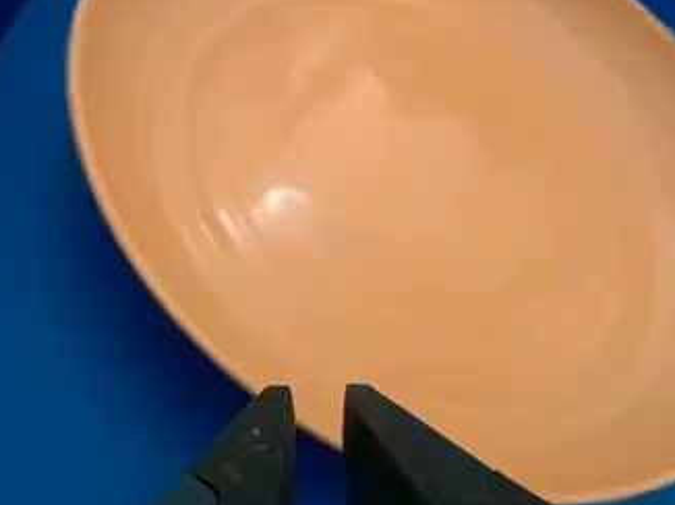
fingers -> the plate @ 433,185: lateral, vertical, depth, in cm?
5.8 centimeters to the right, 1.3 centimeters up, 15.7 centimeters forward
